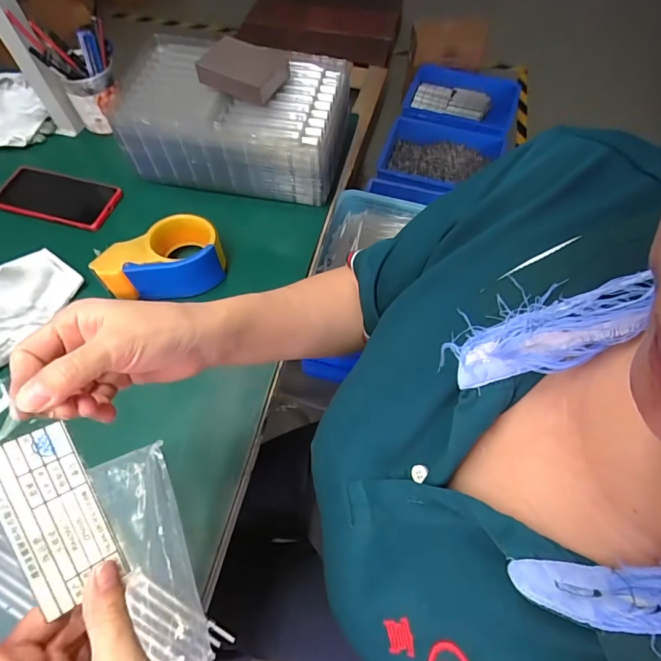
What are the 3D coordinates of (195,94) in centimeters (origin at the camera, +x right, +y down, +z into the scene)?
(-17.2, -30.1, 53.2)

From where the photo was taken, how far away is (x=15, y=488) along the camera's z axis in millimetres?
216

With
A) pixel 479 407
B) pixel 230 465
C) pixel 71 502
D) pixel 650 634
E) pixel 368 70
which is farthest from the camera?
pixel 368 70

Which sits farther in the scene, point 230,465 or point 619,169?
point 230,465

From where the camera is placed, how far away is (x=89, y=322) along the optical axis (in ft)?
0.83

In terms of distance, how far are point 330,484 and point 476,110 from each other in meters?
1.61

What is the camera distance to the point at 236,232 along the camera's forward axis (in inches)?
25.39

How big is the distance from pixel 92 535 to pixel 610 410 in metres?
0.27

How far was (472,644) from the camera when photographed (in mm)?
202

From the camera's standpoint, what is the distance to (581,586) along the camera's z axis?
6.13 inches

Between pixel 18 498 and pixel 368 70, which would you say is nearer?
pixel 18 498

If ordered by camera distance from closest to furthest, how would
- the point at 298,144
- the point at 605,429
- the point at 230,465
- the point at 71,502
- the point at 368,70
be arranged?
the point at 605,429
the point at 71,502
the point at 298,144
the point at 230,465
the point at 368,70

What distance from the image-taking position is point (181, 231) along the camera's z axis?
0.51 meters

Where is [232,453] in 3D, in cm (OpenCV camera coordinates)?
(-13.3, 16.8, 57.0)

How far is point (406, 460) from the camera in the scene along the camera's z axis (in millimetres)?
250

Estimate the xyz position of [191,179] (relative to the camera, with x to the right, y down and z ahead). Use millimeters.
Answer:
(-194, -210, 580)

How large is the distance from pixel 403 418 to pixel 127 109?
20.25 inches

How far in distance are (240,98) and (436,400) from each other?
1.576 feet

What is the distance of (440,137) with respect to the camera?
1.50 meters

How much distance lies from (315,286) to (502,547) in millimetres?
255

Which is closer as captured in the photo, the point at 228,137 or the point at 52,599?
the point at 52,599

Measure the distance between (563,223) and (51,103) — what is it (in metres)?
0.71

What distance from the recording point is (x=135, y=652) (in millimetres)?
206
